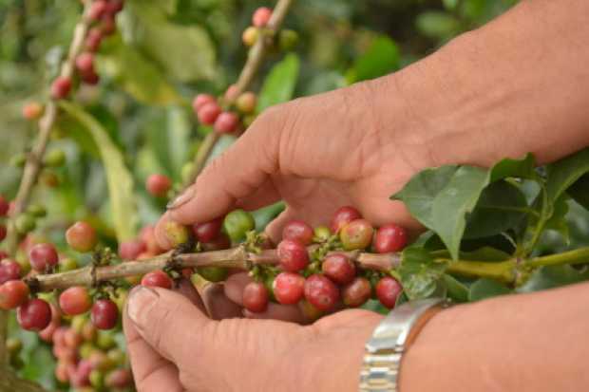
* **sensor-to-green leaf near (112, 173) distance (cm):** 63.8
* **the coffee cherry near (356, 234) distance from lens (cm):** 47.3
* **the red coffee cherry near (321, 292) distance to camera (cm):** 46.3
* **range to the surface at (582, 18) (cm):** 46.6
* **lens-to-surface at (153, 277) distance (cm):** 48.5
